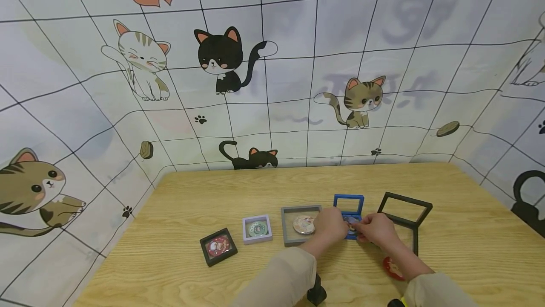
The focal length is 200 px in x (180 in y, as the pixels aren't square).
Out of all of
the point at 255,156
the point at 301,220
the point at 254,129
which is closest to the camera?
the point at 301,220

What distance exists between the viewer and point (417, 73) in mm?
522

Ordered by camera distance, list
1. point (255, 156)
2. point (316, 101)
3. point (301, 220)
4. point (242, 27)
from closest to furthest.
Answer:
point (242, 27) → point (301, 220) → point (316, 101) → point (255, 156)

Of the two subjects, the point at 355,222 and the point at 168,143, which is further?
the point at 168,143

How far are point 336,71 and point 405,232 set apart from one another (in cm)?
46.8

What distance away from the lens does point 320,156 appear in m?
0.701

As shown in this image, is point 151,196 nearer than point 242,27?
No

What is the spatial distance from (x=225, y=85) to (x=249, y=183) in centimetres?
33.8

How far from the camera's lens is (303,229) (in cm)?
49.4

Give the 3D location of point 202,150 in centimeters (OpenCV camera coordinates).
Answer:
(-22.5, -1.4, 68.2)

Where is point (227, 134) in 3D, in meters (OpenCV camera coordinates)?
(-0.132, -0.069, 0.635)

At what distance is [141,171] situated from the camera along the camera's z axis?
1.966 feet

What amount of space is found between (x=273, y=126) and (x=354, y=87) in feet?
0.828

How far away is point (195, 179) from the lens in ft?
2.303

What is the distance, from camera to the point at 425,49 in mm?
487

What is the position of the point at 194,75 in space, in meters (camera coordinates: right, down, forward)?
(-0.184, -0.216, 0.497)

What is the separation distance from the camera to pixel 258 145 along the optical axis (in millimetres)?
678

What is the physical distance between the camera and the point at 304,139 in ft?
2.163

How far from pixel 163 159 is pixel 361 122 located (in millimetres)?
653

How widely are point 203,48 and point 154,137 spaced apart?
343 mm

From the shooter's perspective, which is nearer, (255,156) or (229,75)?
(229,75)

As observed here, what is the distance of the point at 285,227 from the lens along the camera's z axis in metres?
0.503

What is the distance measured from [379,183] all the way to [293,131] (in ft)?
1.056
